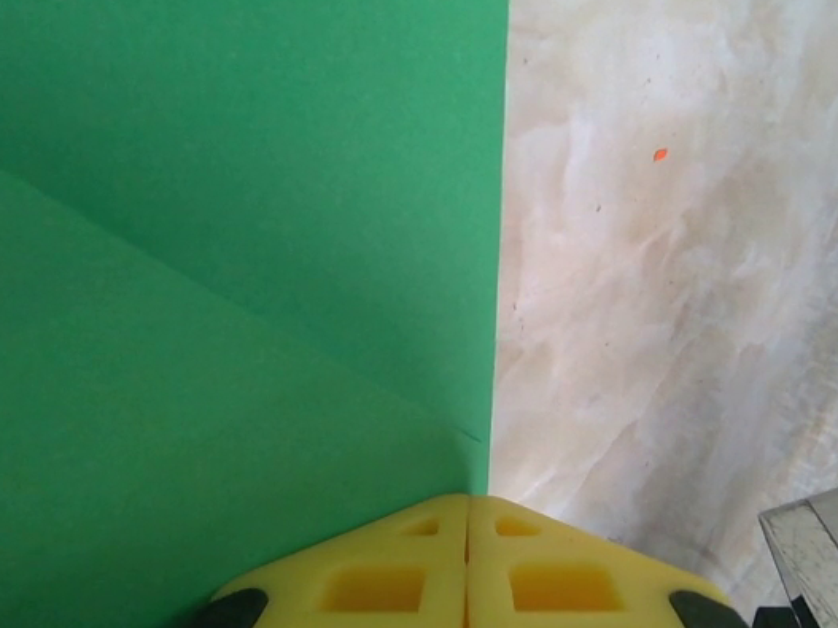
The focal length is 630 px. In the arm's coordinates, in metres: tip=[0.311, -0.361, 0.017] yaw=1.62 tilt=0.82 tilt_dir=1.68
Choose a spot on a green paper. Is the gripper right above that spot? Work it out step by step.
Green paper: at (231, 167)
Where the gripper would land: (457, 516)
Offset right in the image ~ -0.026 m
Offset up in the image ~ 0.057 m
Image right, in the arm's axes = (cos(yaw), sin(yaw)) = (cos(1.62), sin(1.62)) = (-0.049, 0.999)
Image up, in the arm's axes = (-sin(yaw), cos(yaw)) = (-0.999, -0.049)
Move = offset right * image right + offset up * image up = -0.026 * (-0.049, 0.999) + 0.057 * (-0.999, -0.049) = (-0.056, -0.029) m
Target = tip + move = (0.311, -0.361) + (-0.056, -0.029) = (0.255, -0.390) m
Length of the move = sqrt((-0.056)**2 + (-0.029)**2) = 0.063 m
Lined up (within 0.02 m)? 0.063 >= 0.02, so no
